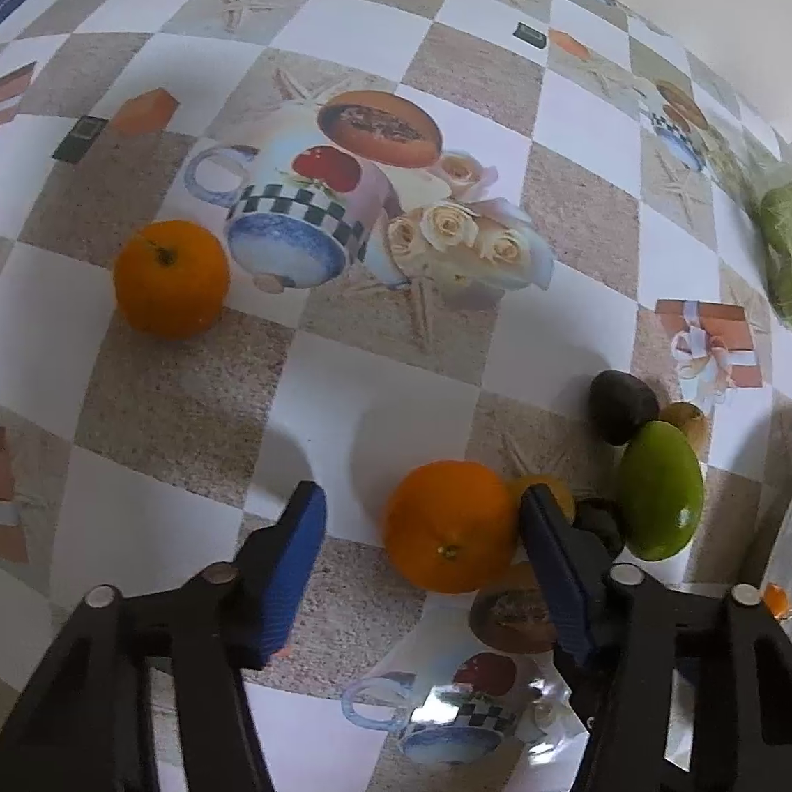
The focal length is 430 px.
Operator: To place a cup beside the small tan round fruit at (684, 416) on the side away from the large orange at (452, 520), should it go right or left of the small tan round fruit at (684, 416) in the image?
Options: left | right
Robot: right
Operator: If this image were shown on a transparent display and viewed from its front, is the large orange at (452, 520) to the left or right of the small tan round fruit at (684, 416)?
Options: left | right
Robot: left
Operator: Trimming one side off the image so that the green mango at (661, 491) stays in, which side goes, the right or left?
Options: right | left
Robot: left
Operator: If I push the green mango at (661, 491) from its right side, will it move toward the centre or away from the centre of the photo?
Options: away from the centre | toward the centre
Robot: toward the centre
